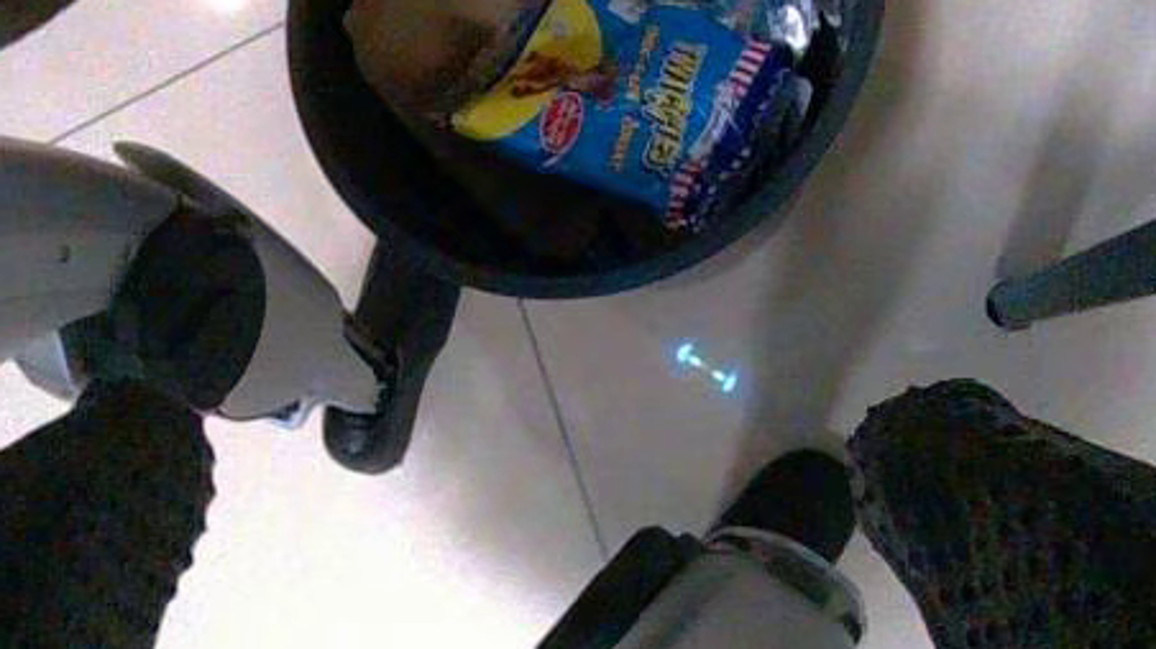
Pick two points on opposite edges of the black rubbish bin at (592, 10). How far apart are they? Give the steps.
Actual size ≈ 26.3 cm
Edges: (290, 10), (881, 10)
Apparent size = 881 − 290 = 591 px
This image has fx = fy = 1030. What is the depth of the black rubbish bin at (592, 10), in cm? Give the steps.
Distance = focal length × actual size / apparent size = 1030 × 26.3 / 591 = 45.8 cm
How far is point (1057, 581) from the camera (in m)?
0.076
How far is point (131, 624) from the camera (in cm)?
8.5
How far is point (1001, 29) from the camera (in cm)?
56.1
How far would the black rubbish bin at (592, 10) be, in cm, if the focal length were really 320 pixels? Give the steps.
Distance = focal length × actual size / apparent size = 320 × 26.3 / 591 = 14.2 cm
